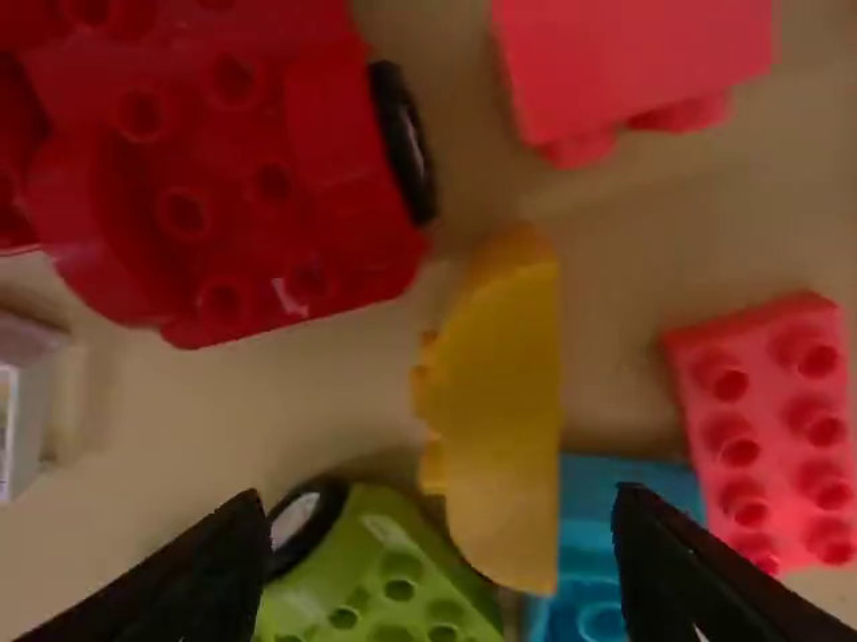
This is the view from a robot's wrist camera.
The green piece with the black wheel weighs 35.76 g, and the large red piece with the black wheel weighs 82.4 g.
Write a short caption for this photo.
Colourful toy building blocks lie scattered on a pale surface beneath a gripper's dark fingers.
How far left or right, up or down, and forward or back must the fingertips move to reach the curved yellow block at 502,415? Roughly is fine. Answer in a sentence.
Shift 10 mm to the right, 20 mm up and 3 mm forward.
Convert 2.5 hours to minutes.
150 minutes
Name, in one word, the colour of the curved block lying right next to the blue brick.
Yellow
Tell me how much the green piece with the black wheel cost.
I can't tell its price from a photo.
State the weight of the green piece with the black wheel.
The green piece with the black wheel weighs 35.76 g.
